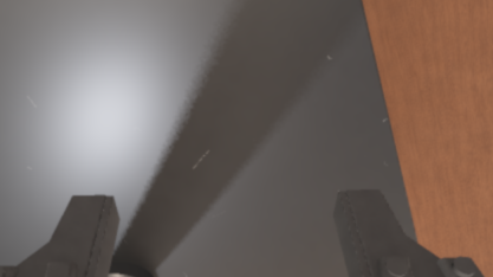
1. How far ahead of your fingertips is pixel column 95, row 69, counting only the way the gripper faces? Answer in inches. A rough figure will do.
9 in
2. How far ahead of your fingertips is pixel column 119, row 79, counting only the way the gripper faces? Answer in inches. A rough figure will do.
9 in
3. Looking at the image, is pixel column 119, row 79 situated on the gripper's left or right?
left
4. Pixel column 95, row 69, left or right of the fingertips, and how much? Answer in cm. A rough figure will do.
left: 10 cm
